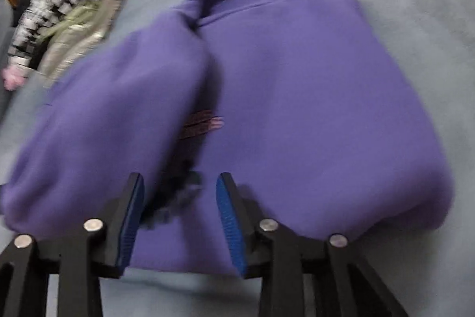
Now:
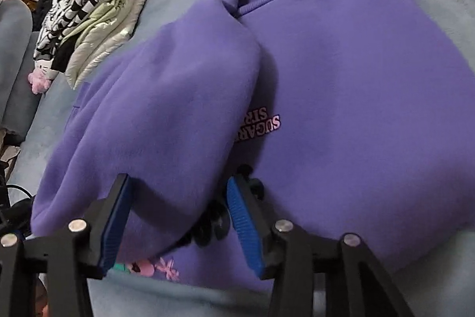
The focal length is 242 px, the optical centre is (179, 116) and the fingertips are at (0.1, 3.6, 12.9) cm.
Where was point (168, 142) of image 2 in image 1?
[118, 137]
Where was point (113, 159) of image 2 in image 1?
[71, 152]
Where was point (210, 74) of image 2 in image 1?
[161, 79]
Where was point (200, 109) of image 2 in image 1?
[149, 109]
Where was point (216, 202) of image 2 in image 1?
[161, 192]
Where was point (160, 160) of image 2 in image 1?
[111, 153]
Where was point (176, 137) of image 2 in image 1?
[126, 132]
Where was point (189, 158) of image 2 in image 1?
[135, 151]
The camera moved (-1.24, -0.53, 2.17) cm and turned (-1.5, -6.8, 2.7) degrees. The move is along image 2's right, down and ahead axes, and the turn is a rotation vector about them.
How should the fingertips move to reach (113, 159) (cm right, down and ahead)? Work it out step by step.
In image 1: (71, 152)
Lens distortion: too large to triangulate
Estimated depth ~ 13.6 cm
Right of the camera ~ -3.9 cm
Down from the camera ~ 2.5 cm
Offset = (right, down, depth) - fingertips = (-3.9, 2.5, 13.6) - (0.1, 3.6, 12.9) = (-4.0, -1.1, 0.7) cm
Between the fingers? maybe
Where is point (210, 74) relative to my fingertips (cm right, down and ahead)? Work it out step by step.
In image 1: (161, 79)
Lens distortion: small
Corrected for the turn = (161, 79) rotated by (1.5, 6.8, -2.7) degrees = (188, 73)
Disparity in x = 188 - 210 = -22 px
Pixels from centre = 188 - 179 = 9 px
Depth = (focal length * move right - pixels from centre * move ahead) / disparity = (242 * (-1.24) - 9 * 2.17) / (-22) = (-300.08 - 19.53) / (-22) = -319.61 / (-22) = 14.5 cm
Right of the camera = (x - centre x) * depth / focal length = (210 - 179) * 14.5 / 242 = 1.9 cm
Down from the camera = (y - centre y) * depth / focal length = (74 - 116) * 14.5 / 242 = -2.5 cm
Offset = (right, down, depth) - fingertips = (1.9, -2.5, 14.5) - (0.1, 3.6, 12.9) = (1.8, -6.1, 1.6) cm
Between the fingers? no
